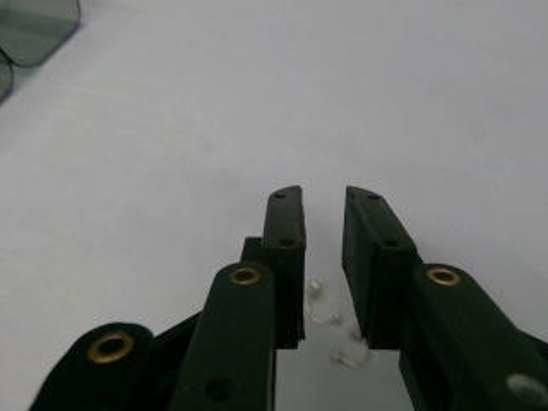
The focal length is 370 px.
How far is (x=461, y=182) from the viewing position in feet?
0.484

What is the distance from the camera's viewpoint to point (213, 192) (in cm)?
15.8

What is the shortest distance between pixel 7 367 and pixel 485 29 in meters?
0.263

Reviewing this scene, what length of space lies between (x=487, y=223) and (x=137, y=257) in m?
0.134

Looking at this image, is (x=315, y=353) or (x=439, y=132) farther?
(x=439, y=132)

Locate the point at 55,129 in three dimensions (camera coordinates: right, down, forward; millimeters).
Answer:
(-108, -38, 189)

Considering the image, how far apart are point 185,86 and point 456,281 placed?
0.171 metres

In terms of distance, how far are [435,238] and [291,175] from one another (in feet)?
0.205

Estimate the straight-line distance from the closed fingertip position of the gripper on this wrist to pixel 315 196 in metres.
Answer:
0.041

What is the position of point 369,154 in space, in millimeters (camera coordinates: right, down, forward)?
(41, -22, 160)

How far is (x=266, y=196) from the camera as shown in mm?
154

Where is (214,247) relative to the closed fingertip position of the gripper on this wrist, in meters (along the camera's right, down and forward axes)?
(-0.037, 0.010, 0.033)

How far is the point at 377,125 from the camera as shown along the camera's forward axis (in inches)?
6.61

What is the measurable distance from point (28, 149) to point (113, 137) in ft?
0.137

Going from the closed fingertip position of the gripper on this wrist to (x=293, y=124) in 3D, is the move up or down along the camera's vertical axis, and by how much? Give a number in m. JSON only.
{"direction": "up", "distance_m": 0.044}

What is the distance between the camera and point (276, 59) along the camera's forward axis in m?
0.200

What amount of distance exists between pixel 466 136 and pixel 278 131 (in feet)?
0.275

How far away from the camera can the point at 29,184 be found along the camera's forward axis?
172 mm

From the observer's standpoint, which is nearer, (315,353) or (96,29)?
(315,353)

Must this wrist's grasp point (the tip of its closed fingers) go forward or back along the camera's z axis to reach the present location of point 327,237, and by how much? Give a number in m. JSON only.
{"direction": "forward", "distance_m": 0.030}

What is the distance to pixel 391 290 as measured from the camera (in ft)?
0.235

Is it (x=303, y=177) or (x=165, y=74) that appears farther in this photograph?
(x=165, y=74)

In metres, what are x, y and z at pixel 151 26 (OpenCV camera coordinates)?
(-0.074, -0.108, 0.228)

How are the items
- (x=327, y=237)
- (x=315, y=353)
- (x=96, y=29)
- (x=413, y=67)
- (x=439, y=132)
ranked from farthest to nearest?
1. (x=96, y=29)
2. (x=413, y=67)
3. (x=439, y=132)
4. (x=327, y=237)
5. (x=315, y=353)

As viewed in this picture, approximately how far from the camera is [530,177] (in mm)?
145

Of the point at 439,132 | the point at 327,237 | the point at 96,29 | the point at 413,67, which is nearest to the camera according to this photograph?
the point at 327,237

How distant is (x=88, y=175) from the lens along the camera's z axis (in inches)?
6.73
